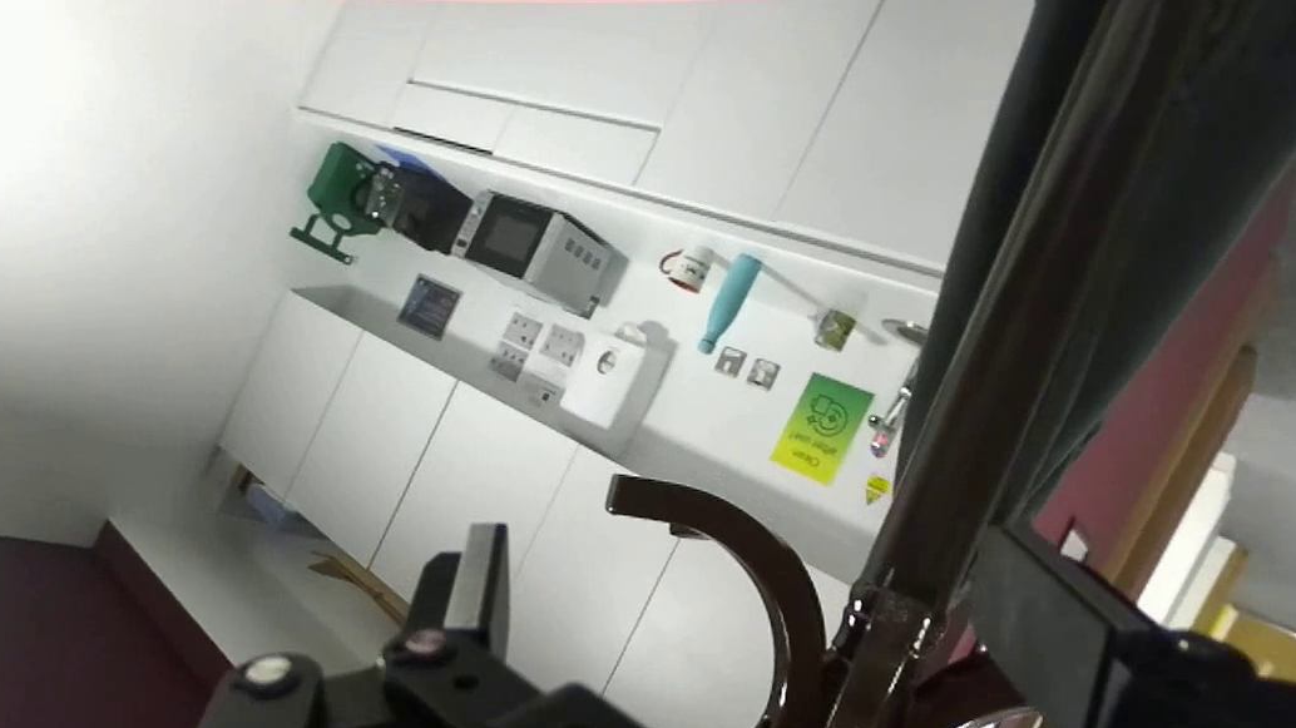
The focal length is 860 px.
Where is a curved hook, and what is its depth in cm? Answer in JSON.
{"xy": [644, 499], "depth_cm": 36.3}
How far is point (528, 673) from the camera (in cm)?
248.9
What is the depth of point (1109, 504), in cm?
223.0
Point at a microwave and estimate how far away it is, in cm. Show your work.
Pixel: (522, 239)
Edge pixels: (467, 215), (610, 283)
Span in the image = sqrt((610 - 467)^2 + (283 - 215)^2) = 158 px
Real span ≈ 54.0 cm
Distance = focal length * real span / span in the image = 860 * 54.0 / 158 = 293.9 cm
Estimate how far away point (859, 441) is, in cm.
238.2
